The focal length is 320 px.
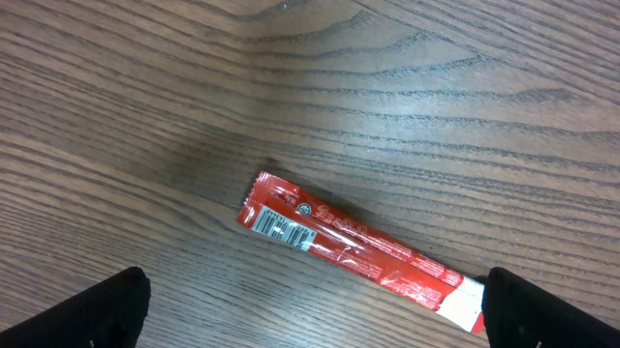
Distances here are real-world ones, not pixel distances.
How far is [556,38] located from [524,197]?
0.085m

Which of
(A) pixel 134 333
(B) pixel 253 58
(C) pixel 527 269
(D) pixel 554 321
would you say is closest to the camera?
(D) pixel 554 321

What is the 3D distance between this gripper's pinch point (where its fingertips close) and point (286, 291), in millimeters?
99

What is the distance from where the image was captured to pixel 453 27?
0.522ft

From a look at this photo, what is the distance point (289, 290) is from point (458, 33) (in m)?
0.169

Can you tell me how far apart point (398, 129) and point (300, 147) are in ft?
0.175

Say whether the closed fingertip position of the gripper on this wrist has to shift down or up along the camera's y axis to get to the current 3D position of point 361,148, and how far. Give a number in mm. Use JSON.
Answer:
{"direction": "up", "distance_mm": 48}

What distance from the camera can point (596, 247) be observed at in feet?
0.595

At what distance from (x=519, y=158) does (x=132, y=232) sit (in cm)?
22.2

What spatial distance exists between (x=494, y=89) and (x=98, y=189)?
223mm

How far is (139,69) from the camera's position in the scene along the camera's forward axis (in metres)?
0.163

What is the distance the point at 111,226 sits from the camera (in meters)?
0.179

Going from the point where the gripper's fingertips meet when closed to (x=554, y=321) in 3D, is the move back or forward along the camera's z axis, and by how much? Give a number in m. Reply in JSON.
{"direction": "back", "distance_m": 0.031}

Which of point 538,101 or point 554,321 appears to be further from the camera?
point 538,101

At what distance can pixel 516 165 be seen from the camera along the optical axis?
17.2 centimetres

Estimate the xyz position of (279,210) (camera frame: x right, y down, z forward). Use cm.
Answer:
(-1.7, 1.9, 16.8)

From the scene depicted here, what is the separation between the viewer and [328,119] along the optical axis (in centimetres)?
16.8

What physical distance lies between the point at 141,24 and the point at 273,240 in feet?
0.437

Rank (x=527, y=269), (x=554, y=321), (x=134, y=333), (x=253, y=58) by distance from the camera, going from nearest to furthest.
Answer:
(x=554, y=321)
(x=134, y=333)
(x=253, y=58)
(x=527, y=269)

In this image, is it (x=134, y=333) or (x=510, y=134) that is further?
(x=510, y=134)

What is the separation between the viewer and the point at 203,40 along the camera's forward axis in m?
0.160

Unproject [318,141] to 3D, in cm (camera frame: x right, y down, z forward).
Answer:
(0.4, -1.8, 17.0)

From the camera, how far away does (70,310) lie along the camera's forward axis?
0.219 ft

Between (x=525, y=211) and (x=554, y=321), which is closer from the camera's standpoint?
(x=554, y=321)

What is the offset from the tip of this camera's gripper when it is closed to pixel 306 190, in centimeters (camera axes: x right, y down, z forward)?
(-0.2, -2.5, 7.9)

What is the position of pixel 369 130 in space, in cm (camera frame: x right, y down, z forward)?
(3.1, -2.4, 16.9)

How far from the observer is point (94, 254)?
0.182 meters
